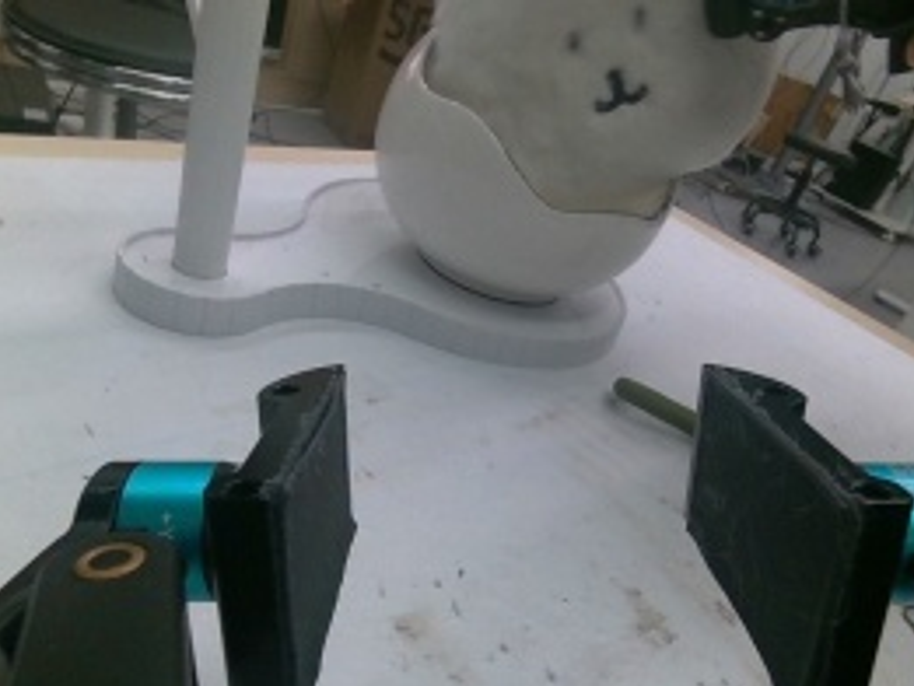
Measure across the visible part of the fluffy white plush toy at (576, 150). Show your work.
Physical span ≈ 14.5 cm
Opposite edges: (379, 150), (730, 150)
Span in pixels = 730 − 379 = 351 px
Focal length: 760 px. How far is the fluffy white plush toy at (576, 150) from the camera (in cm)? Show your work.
Depth = focal length × physical span ÷ span in pixels = 760 × 14.5 ÷ 351 = 31.4 cm
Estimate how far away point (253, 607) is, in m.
0.079
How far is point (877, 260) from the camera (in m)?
3.524
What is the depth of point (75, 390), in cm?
23.2
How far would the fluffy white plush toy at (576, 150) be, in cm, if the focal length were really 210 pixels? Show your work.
Depth = focal length × physical span ÷ span in pixels = 210 × 14.5 ÷ 351 = 8.7 cm
